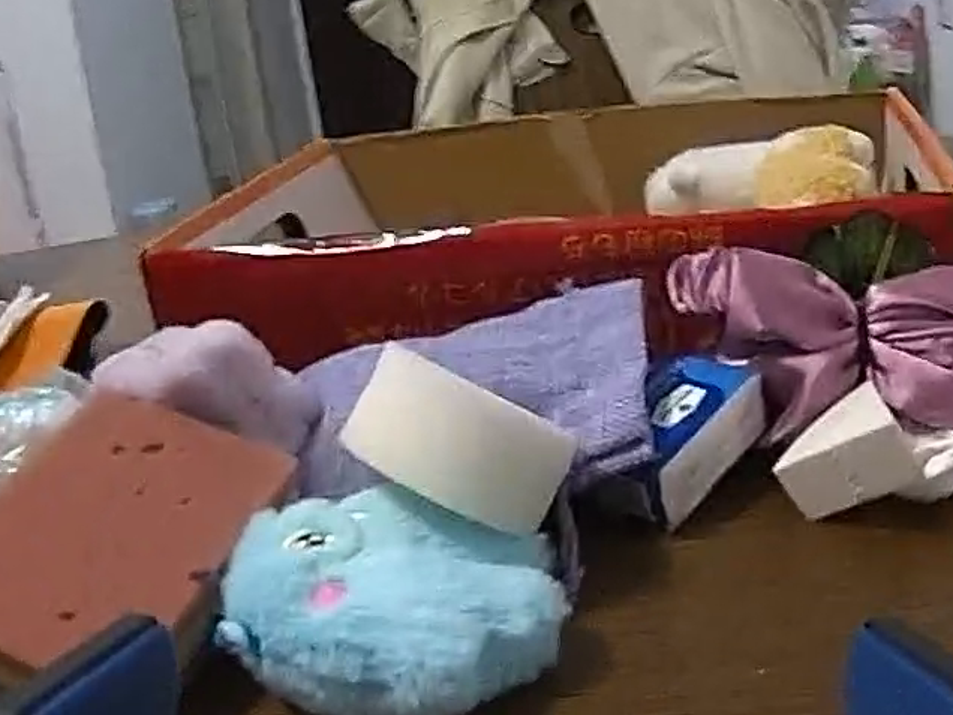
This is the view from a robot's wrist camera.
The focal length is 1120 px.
**If the robot grabbed the shiny purple bow when it meant to grab the light blue plush toy, did it err to the left or right?**
Right.

**Put a dot at the midpoint of the pink-brown sponge and the light blue plush toy: is the pink-brown sponge to the dot's left or right?**
Left.

**Viewing this photo the right way up, on which side of the white sponge block at x=462, y=439 does the pink-brown sponge appear: right or left?**
Left.

**Suppose something hits the shiny purple bow on the side opposite the white sponge block at x=462, y=439. Does the shiny purple bow move left or right in the image?**
Left.

**Viewing this photo on a small screen that starts at the top and scrolls down, which of the white sponge block at x=462, y=439 or the light blue plush toy comes into view first?**
The white sponge block.

